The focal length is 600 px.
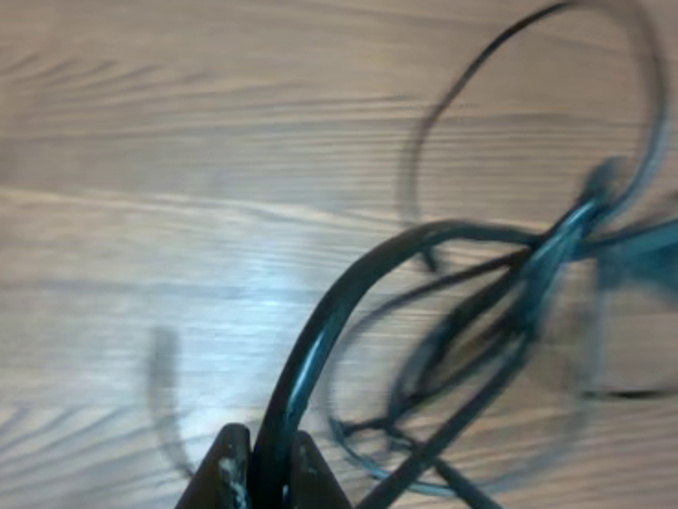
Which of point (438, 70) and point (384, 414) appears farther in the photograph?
point (438, 70)

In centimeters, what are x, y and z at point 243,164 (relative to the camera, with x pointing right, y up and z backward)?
(-8.0, 7.5, -49.0)

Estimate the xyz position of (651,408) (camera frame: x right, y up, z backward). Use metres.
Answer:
(0.264, -0.132, -0.539)

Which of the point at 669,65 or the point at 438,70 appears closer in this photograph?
the point at 438,70

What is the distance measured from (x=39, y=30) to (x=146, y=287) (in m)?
0.24

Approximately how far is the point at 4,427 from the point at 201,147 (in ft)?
0.83

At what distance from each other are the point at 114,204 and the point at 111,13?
0.18 meters

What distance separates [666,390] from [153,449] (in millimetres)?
436

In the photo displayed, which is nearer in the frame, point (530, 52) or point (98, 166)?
point (98, 166)

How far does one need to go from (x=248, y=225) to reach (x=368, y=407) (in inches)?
6.66

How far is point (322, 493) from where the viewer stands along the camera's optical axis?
0.07m

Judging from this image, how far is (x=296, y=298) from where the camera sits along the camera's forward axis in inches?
18.44

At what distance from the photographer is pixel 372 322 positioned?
482mm

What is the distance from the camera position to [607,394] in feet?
1.74

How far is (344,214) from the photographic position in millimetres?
505

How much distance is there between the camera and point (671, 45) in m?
0.70

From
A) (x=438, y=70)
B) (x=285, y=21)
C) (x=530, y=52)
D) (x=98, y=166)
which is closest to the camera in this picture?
(x=98, y=166)

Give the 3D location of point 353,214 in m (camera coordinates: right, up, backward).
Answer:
(0.011, 0.034, -0.508)

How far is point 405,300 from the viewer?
1.630 ft

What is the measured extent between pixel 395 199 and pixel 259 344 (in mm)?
176

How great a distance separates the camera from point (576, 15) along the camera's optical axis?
26.24 inches

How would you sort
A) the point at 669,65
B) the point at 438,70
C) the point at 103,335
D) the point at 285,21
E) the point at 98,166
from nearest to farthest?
the point at 103,335 → the point at 98,166 → the point at 285,21 → the point at 438,70 → the point at 669,65

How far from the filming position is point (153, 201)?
456mm
